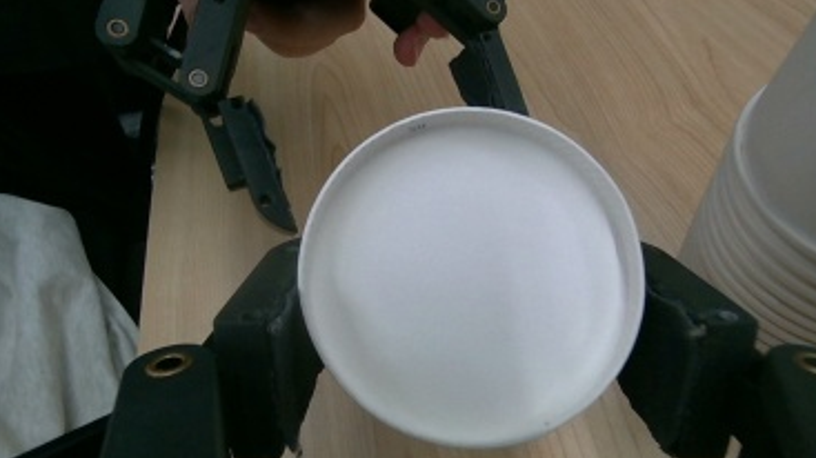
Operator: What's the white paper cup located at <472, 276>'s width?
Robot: 5.4 cm
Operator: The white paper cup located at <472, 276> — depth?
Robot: 7.8 cm
